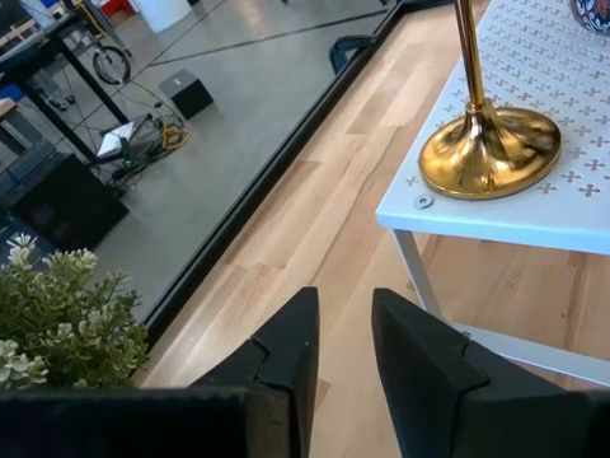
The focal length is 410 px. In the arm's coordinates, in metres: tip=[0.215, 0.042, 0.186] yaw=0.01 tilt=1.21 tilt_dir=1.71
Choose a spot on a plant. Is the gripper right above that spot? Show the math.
Plant: at (9, 326)
Where the gripper would land: below the picture
Offset right in the picture ≈ -0.224 m
Offset up in the picture ≈ 0.080 m
Picture right, in the arm's axes = (cos(yaw), sin(yaw)) = (cos(0.01), sin(0.01)) = (1.000, 0.010)
Picture up, in the arm's axes = (-sin(yaw), cos(yaw)) = (-0.010, 1.000)
Move = offset right · picture right + offset up · picture up = -0.224 · (1.000, 0.010) + 0.080 · (-0.010, 1.000) = (-0.225, 0.078) m
Target = tip + move = (0.215, 0.042) + (-0.225, 0.078) = (-0.010, 0.120) m
Length of the move = √((-0.225)² + 0.078²) = 0.238 m
Lined up (within 0.02 m)? 0.238 ≥ 0.02, so no
